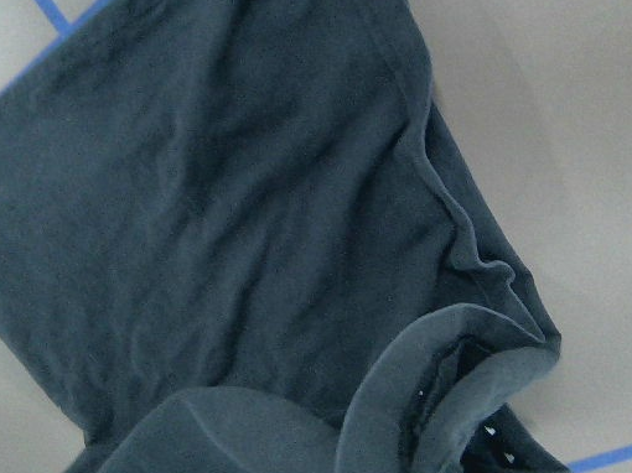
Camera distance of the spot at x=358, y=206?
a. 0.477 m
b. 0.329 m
b.
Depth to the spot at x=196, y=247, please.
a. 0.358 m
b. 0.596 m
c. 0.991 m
a.
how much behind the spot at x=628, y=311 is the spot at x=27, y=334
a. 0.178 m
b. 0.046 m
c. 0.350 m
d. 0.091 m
d.
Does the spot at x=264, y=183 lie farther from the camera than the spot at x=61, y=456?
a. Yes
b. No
b.
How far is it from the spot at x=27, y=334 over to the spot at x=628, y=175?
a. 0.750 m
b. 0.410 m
b.
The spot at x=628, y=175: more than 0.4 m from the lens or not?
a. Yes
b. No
b.
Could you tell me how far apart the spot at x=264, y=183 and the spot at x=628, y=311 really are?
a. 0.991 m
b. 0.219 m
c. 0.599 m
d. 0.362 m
b.
